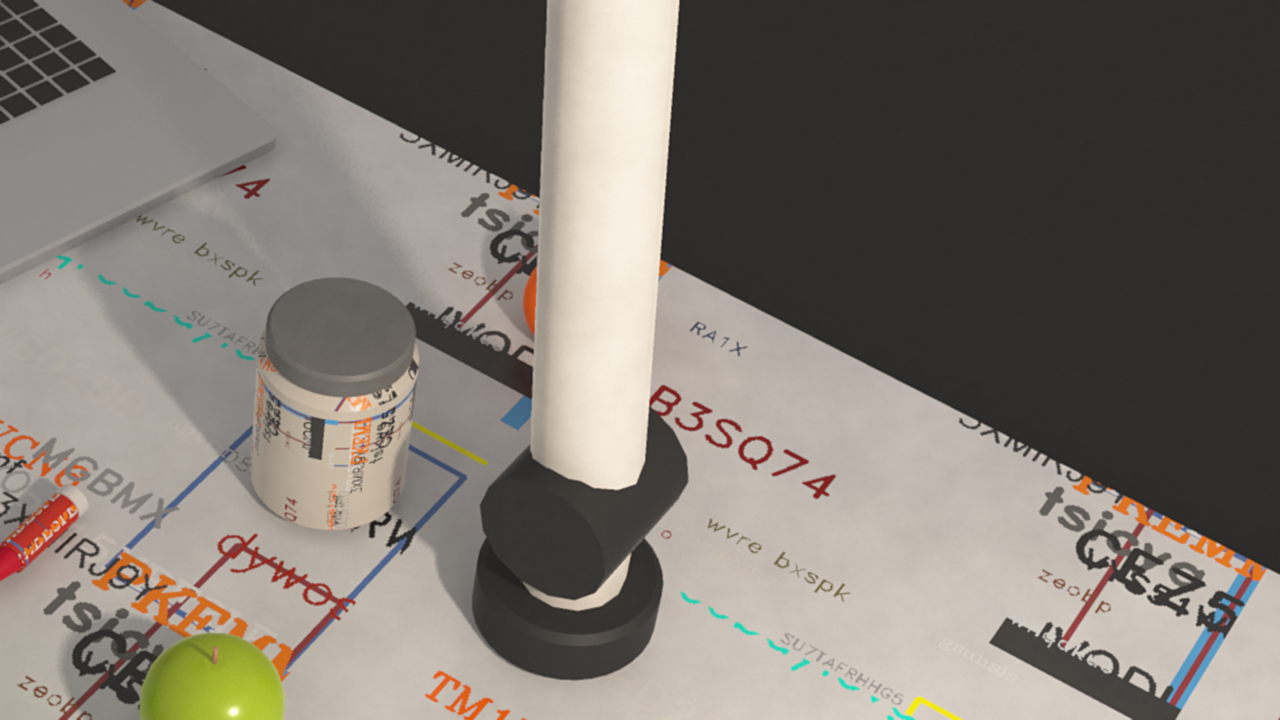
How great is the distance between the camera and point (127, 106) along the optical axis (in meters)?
1.712

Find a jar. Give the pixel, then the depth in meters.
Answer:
(333,403), 1.446 meters

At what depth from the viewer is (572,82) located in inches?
48.88

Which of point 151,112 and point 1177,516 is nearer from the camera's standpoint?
point 151,112

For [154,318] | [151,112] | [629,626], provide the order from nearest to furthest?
[629,626]
[154,318]
[151,112]

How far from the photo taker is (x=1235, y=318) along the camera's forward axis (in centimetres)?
265.4

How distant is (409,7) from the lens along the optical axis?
2.809 m

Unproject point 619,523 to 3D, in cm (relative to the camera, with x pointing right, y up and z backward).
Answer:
(-1.0, -7.9, -139.8)

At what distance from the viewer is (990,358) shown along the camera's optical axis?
2.571 meters

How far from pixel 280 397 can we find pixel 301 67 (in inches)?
51.58

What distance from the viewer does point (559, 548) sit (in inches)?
55.33

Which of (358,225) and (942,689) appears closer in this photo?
(942,689)

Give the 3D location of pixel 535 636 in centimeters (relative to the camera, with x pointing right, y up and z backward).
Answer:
(-5.2, -13.7, -144.3)

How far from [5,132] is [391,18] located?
3.729ft

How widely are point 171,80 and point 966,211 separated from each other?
1136 mm

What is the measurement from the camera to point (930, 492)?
1.596 metres

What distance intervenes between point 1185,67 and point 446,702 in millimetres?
1667

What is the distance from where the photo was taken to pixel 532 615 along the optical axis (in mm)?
1448
